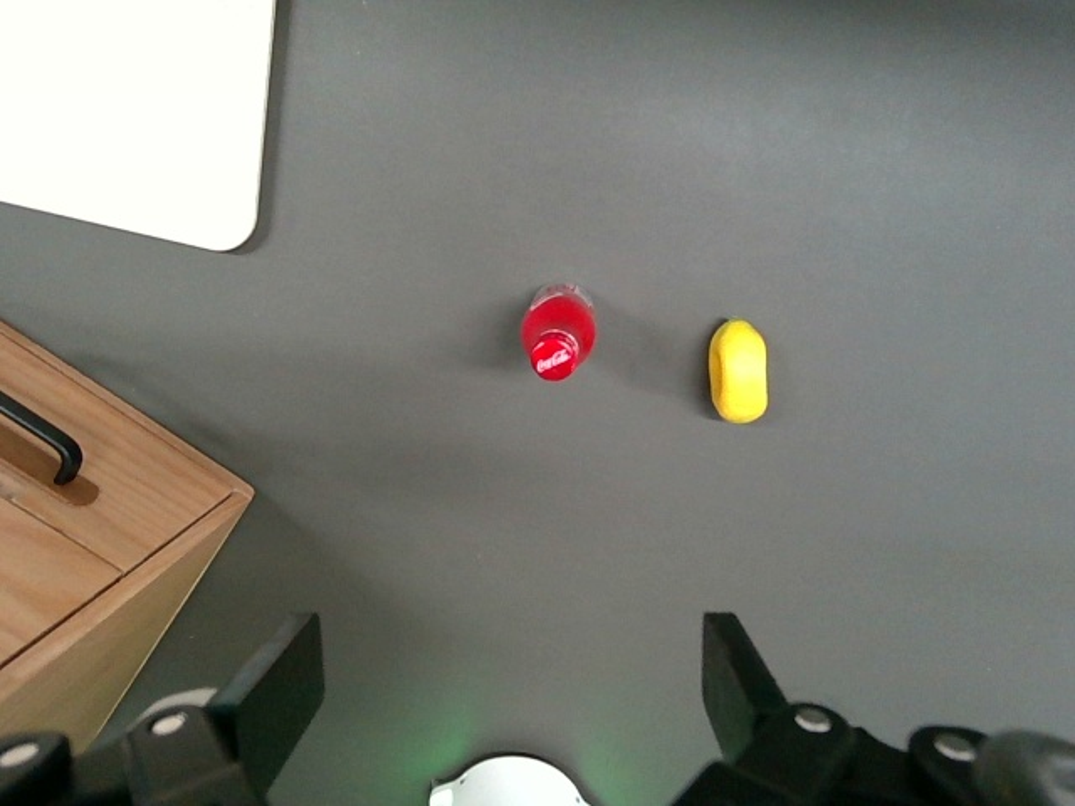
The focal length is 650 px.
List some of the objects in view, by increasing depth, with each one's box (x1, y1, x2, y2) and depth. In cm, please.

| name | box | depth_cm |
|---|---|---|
| red coca-cola bottle | [521, 284, 596, 381] | 38.6 |
| wooden drawer cabinet | [0, 322, 252, 749] | 43.6 |
| yellow oblong object | [709, 319, 768, 423] | 50.4 |
| white rectangular board | [0, 0, 275, 250] | 51.6 |

